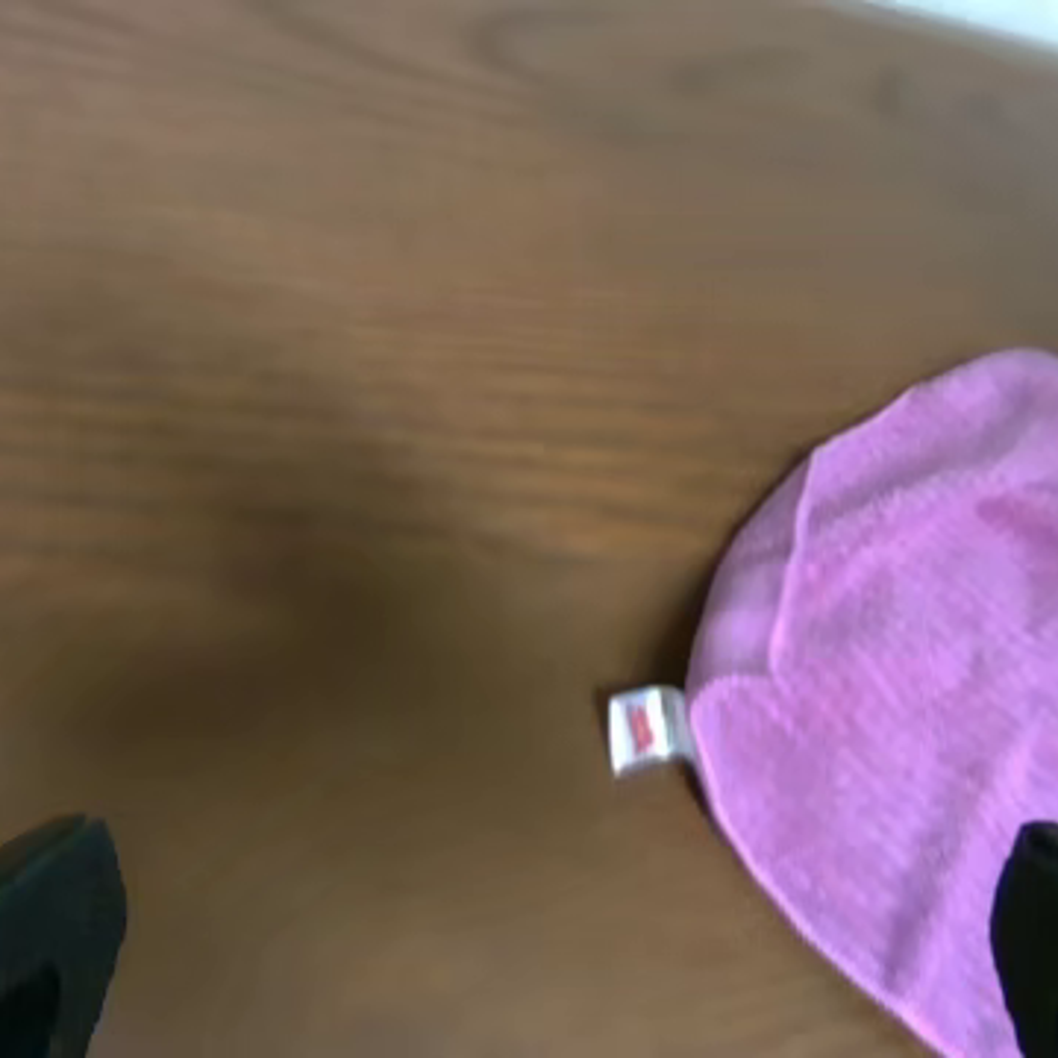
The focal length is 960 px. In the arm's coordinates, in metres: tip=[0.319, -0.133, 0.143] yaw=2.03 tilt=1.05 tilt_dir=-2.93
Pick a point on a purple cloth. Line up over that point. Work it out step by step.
Purple cloth: pixel (985, 665)
Spot straight below the gripper: (281, 994)
Error right in the image ~ 0.239 m
Error up in the image ~ 0.120 m
Image right, in the arm's axes = (cos(yaw), sin(yaw)) = (cos(2.03), sin(2.03)) = (-0.443, 0.896)
Image up, in the arm's axes = (-sin(yaw), cos(yaw)) = (-0.896, -0.443)
Move = error right * image right + error up * image up = 0.239 * (-0.443, 0.896) + 0.120 * (-0.896, -0.443) = (-0.213, 0.161) m
Goal = tip + move = (0.319, -0.133) + (-0.213, 0.161) = (0.106, 0.028) m
Length of the move = sqrt((-0.213)**2 + 0.161**2) = 0.267 m
Lined up to begin with (within 0.02 m)? 0.267 >= 0.02, so no
